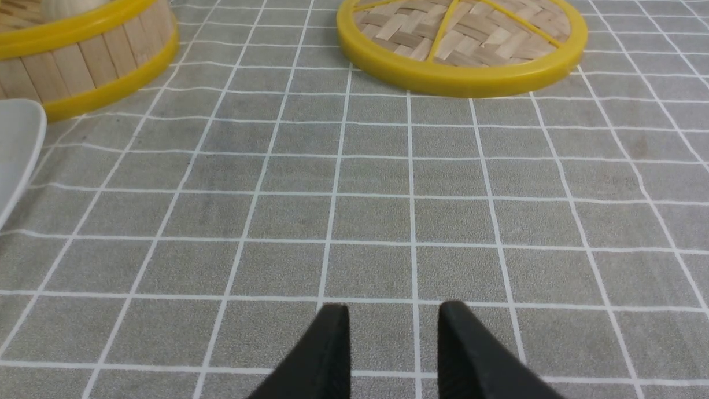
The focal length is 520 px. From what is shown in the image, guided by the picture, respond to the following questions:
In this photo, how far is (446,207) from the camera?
0.31 m

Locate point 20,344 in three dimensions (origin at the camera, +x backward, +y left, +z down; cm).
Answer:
(-25.0, 15.6, 6.8)

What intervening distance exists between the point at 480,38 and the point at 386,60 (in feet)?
0.26

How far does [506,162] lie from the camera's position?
345 millimetres

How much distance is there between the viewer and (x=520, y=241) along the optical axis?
29.1 centimetres

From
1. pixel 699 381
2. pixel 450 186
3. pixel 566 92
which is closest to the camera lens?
pixel 699 381

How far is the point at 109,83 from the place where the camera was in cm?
39.6

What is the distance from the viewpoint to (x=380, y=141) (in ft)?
1.19

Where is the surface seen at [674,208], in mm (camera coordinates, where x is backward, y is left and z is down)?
(-309, -191, 5)

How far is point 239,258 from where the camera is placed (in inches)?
11.28

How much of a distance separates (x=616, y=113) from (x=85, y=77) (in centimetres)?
38.6

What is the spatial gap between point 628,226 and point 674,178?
0.203ft

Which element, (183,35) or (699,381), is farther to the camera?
(183,35)

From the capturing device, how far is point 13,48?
1.135ft

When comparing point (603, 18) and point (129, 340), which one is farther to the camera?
point (603, 18)

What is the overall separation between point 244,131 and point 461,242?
177mm

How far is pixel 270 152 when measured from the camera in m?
0.36

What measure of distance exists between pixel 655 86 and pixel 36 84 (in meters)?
0.46

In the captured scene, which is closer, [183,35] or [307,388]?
[307,388]

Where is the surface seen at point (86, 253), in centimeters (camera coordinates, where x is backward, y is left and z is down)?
(-29.2, 14.6, 2.9)

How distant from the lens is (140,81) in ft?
1.37

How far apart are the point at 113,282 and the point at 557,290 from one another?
228 millimetres

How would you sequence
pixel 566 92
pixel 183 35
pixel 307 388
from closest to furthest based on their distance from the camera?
pixel 307 388 < pixel 566 92 < pixel 183 35
